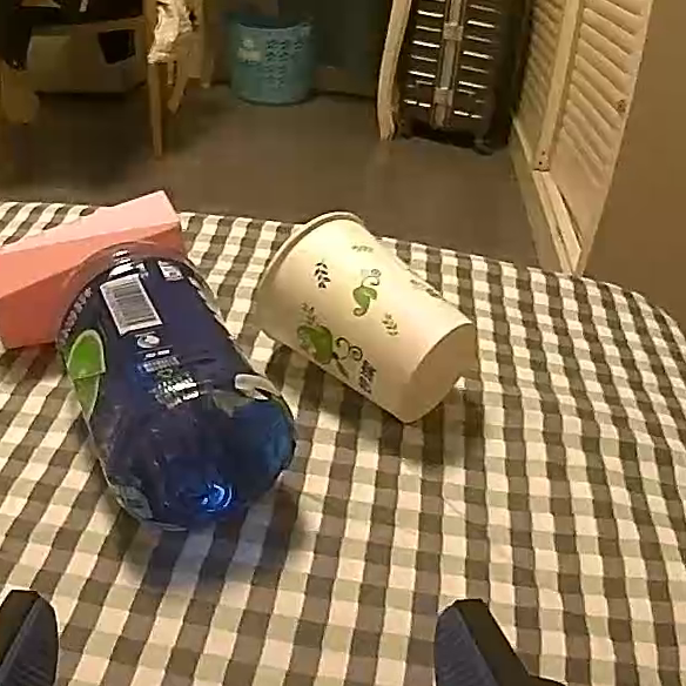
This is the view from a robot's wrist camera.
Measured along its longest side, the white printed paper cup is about 9.3 cm.
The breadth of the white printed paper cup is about 5.4 cm.
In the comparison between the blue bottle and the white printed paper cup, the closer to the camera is the blue bottle.
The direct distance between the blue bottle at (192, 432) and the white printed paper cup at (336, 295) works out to 10.0 cm.
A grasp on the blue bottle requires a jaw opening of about 5.9 cm.
